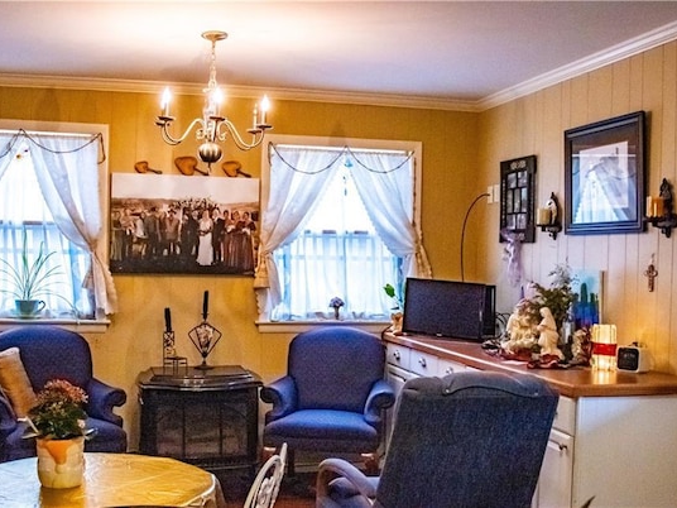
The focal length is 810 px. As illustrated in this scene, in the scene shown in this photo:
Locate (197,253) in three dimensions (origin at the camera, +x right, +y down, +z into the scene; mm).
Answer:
(-914, -4, 5215)

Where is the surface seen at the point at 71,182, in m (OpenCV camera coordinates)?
(-1.68, -0.45, 5.04)

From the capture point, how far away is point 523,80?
492 centimetres

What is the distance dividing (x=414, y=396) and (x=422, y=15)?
5.68ft

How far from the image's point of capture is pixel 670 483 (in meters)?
3.50

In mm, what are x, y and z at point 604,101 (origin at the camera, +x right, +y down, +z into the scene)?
(1392, -797, 4268)

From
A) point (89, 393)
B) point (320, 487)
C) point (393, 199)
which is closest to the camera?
point (320, 487)

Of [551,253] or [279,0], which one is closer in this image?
[279,0]

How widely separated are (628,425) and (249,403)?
223cm

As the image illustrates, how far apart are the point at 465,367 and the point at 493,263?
1401 mm

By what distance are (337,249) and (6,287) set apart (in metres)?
2.15

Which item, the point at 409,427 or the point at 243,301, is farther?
the point at 243,301

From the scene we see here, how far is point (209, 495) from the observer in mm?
2867

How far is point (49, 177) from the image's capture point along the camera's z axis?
16.5 ft

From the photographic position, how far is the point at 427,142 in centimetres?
566

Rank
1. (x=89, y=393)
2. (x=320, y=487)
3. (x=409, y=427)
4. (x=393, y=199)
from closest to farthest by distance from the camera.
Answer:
(x=409, y=427) < (x=320, y=487) < (x=89, y=393) < (x=393, y=199)

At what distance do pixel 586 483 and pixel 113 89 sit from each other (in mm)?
3605

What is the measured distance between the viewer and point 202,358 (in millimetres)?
5208

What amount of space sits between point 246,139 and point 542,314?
2.29 metres

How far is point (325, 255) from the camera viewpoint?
5.50m

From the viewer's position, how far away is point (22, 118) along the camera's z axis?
16.4ft

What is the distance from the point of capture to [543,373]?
3.72 metres

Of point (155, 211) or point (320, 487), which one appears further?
point (155, 211)
